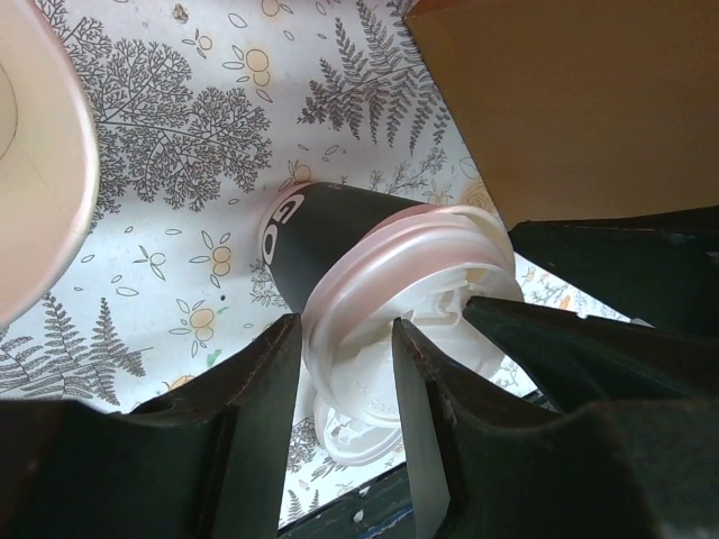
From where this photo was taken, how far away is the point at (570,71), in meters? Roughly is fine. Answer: 0.20m.
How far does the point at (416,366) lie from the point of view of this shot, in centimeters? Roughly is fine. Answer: 10cm.
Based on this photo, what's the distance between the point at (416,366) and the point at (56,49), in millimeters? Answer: 93mm.
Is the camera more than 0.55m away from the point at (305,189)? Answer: No.
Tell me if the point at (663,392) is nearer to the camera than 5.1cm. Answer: No.
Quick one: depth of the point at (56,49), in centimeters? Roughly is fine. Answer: 8cm.
